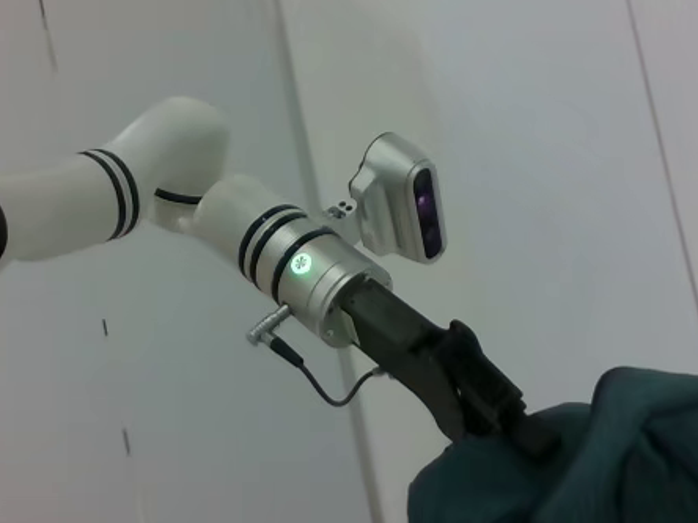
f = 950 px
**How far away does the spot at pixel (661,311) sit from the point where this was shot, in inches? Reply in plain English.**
From the lens, the spot at pixel (661,311) is about 32.7 in away.

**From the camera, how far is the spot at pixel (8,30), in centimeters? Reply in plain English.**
From the viewpoint of this photo, the spot at pixel (8,30) is 149.9 cm away.

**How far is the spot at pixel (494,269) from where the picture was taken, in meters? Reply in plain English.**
The spot at pixel (494,269) sits 1.063 m from the camera.

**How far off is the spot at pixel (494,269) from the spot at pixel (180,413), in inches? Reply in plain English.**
As the crow flies, the spot at pixel (180,413) to the spot at pixel (494,269) is 25.5 in.

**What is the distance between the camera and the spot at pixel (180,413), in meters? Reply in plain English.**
The spot at pixel (180,413) lies at roughly 1.490 m from the camera.

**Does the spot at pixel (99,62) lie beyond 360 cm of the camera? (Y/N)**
N

